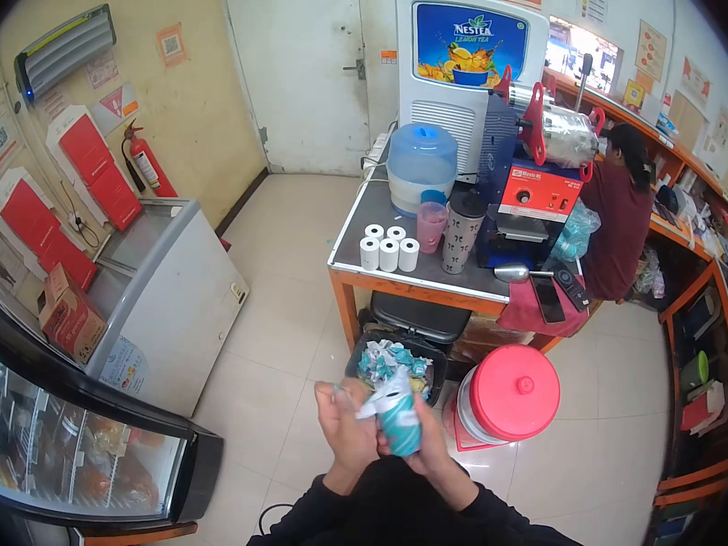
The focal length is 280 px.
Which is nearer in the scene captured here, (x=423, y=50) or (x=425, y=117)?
(x=423, y=50)

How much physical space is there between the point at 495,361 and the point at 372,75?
1816mm

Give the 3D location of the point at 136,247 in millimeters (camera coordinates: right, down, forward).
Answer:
(-1170, -132, 1098)

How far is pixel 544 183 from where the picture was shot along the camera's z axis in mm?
500

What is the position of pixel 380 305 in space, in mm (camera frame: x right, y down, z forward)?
(61, 121, 1045)

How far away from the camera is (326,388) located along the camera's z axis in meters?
0.318

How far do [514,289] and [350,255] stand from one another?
0.472 metres

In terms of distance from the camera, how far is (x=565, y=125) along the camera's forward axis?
1.193 ft

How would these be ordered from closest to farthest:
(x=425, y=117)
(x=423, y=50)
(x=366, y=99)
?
(x=423, y=50) → (x=425, y=117) → (x=366, y=99)

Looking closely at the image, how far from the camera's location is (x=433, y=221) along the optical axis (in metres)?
0.735

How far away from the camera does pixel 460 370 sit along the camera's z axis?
124.6 cm

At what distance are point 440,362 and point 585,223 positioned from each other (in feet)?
2.330

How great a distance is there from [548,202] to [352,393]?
0.575 m

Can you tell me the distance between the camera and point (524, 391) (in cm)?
71.0

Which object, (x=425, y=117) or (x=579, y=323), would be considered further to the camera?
(x=425, y=117)

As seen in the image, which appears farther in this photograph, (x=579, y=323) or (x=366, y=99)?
(x=366, y=99)

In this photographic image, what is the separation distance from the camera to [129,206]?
1010 millimetres

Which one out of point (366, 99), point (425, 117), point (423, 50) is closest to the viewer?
point (423, 50)

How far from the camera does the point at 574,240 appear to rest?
2.127 feet

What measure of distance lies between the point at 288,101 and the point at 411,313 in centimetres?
186.8

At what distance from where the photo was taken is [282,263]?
6.068 feet

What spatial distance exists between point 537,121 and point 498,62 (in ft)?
1.148

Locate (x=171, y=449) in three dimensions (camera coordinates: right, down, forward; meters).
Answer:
(-0.818, 0.764, 0.813)
